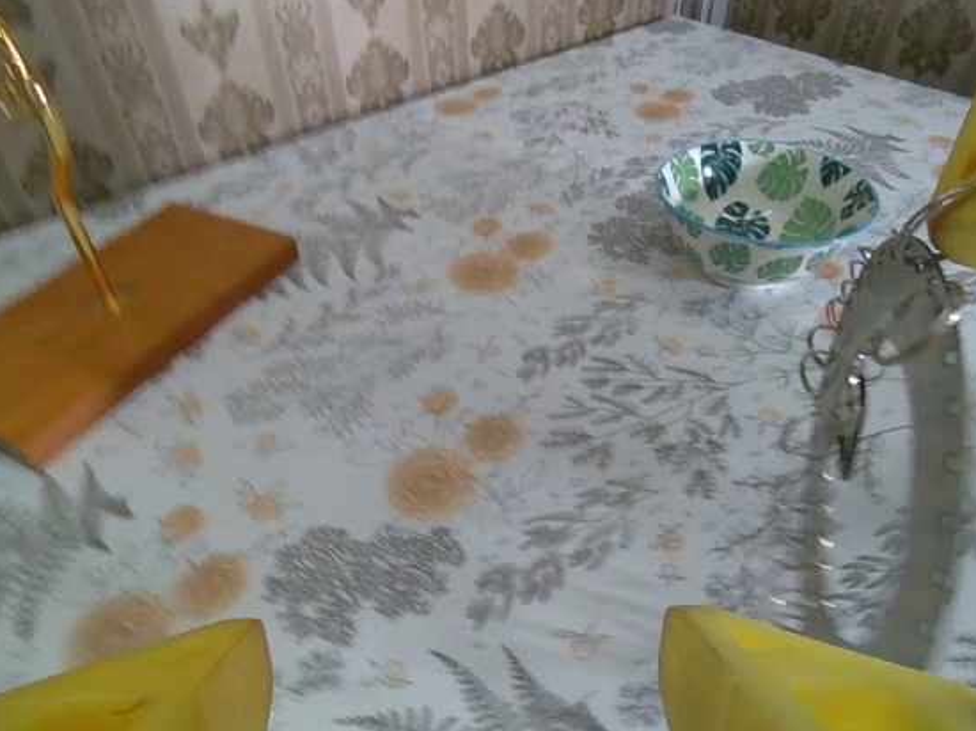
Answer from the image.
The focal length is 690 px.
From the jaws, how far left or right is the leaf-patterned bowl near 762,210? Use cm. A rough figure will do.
20 cm to the right
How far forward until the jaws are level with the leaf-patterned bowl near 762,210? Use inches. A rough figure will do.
15 in
